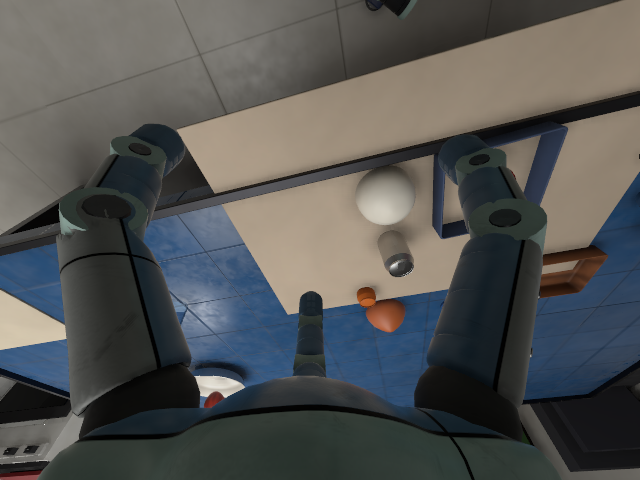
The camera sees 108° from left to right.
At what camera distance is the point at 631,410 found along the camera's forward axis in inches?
57.02

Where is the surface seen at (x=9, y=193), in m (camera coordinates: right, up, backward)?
(-1.710, 0.256, -1.285)

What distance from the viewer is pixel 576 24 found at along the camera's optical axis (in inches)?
12.04

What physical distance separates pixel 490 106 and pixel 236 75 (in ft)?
3.215

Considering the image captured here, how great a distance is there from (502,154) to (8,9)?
1594mm

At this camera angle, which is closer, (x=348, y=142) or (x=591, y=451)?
(x=348, y=142)

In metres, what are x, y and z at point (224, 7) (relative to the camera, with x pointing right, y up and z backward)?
(-0.343, 0.834, -0.837)

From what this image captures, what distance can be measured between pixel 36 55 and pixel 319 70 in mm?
1106

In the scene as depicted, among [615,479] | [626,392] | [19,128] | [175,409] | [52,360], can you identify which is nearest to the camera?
[175,409]

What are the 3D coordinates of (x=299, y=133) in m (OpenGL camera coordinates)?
(-0.034, 0.176, -0.385)

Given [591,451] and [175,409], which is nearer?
[175,409]

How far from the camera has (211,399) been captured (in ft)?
3.087

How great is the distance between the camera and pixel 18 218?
1391 mm

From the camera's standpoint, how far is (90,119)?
1059 millimetres

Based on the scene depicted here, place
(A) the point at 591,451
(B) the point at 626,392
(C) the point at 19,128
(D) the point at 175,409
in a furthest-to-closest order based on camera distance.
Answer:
(B) the point at 626,392
(A) the point at 591,451
(C) the point at 19,128
(D) the point at 175,409

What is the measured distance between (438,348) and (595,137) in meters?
0.600

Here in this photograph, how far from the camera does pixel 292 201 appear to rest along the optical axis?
468mm

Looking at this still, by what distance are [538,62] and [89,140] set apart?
163.3cm

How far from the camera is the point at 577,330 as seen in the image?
857mm

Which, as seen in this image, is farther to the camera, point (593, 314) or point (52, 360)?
point (52, 360)

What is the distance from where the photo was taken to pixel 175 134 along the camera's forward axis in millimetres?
102

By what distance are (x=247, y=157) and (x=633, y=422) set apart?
257.9 cm

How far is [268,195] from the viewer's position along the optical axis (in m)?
0.458
